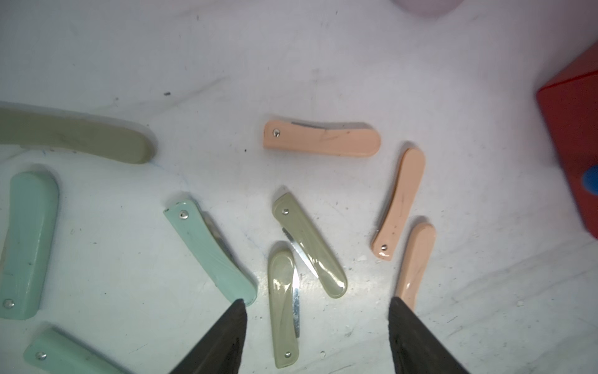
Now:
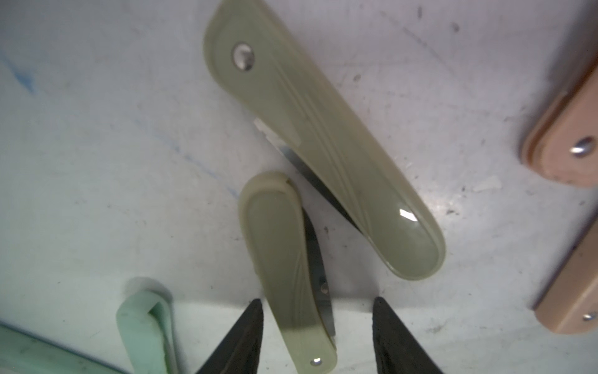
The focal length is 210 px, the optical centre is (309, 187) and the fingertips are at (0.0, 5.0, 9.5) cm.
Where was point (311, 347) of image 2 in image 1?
[286, 344]
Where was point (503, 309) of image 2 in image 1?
[376, 320]
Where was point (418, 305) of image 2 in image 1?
[340, 318]
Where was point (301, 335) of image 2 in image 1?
[282, 335]
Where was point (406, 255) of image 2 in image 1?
[333, 287]
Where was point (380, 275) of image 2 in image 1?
[323, 300]
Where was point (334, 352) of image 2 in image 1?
[297, 350]
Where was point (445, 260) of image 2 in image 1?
[348, 290]
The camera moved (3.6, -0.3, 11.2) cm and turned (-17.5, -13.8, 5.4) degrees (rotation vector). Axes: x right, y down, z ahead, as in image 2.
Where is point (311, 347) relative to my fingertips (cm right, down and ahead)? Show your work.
Same point in image 1: (286, 344)
Lens distortion: small
Corrected for the turn = (286, 344) rotated by (17.5, 13.8, -5.4) degrees = (347, 260)
Shift in y = 260 - 347 = -87 px
Pixels from centre = 260 - 187 = 73 px
Depth = (focal length × move down - pixels from centre × move ahead) / shift = (210 × (-0.3) - 73 × 11.2) / (-87) = (-63 - 817.6) / (-87) = -880.6 / (-87) = 10.1 cm
Right of the camera ≈ 0.1 cm
Down from the camera ≈ 7.2 cm
Offset = (right, down, depth) - fingertips = (0.1, 7.2, 10.1) - (0.0, 5.0, 9.5) = (0.1, 2.2, 0.6) cm
Between the fingers? no
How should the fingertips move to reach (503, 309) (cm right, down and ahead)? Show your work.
Same point in image 1: (376, 320)
Lens distortion: small
Corrected for the turn = (376, 320) rotated by (17.5, 13.8, -5.4) degrees = (434, 243)
Shift in x = 434 - 503 = -69 px
Pixels from centre = 434 - 309 = 125 px
Depth = (focal length × move right - pixels from centre × move ahead) / shift = (210 × 3.6 - 125 × 11.2) / (-69) = (756 - 1400) / (-69) = -644 / (-69) = 9.3 cm
Right of the camera ≈ 8.6 cm
Down from the camera ≈ 5.1 cm
Offset = (right, down, depth) - fingertips = (8.6, 5.1, 9.3) - (0.0, 5.0, 9.5) = (8.6, 0.1, -0.2) cm
Between the fingers? no
